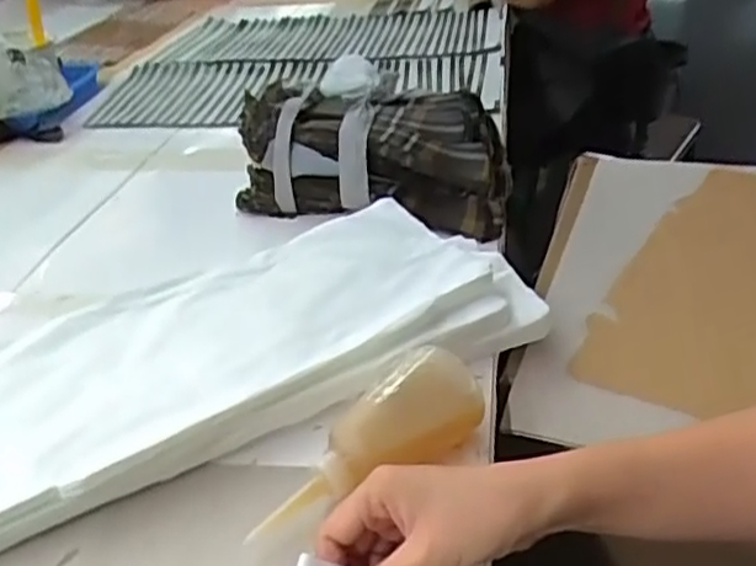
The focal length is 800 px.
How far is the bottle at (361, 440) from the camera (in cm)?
50.8
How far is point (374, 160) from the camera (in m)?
0.794
